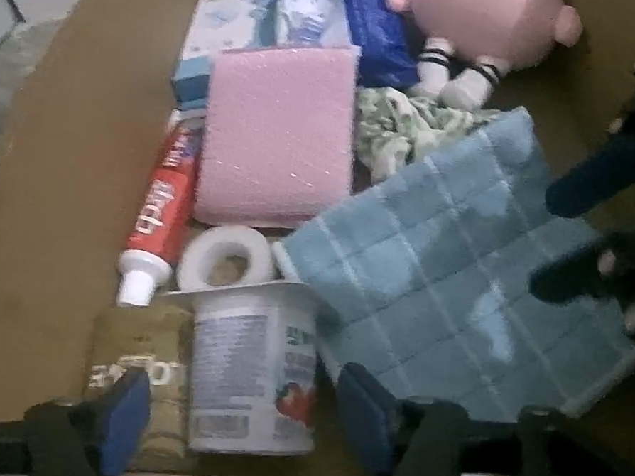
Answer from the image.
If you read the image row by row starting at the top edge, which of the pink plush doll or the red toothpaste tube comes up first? the pink plush doll
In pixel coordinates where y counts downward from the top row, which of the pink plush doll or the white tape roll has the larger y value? the white tape roll
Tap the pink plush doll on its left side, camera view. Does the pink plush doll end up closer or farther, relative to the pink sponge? farther
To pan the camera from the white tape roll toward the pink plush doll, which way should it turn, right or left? right
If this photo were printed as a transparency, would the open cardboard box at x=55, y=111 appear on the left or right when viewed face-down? right
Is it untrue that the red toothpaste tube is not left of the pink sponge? yes
